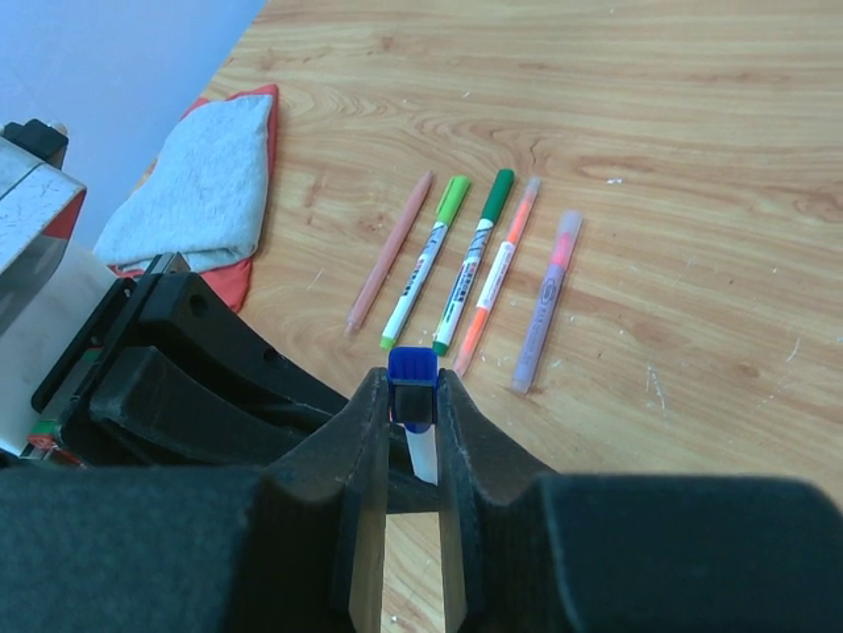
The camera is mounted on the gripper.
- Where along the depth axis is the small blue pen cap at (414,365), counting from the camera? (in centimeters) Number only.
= 13.7
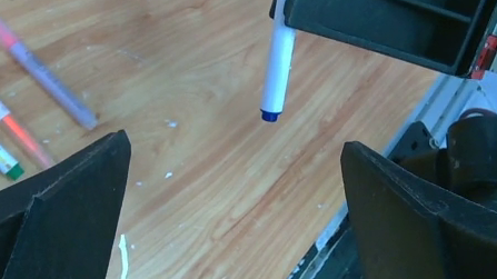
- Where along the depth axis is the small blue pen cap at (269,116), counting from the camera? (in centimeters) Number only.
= 18.5
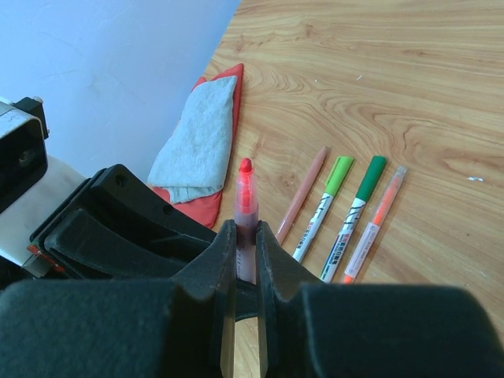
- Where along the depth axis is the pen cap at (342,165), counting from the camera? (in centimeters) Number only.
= 29.6
